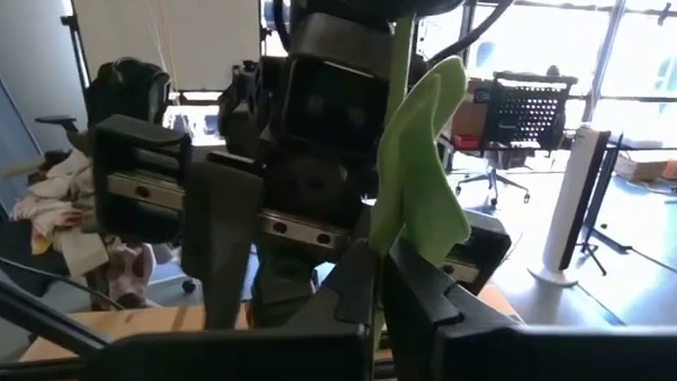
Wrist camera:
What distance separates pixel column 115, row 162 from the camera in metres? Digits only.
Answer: 0.153
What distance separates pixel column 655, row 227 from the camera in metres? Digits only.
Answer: 2.866
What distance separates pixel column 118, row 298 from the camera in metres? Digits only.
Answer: 1.230
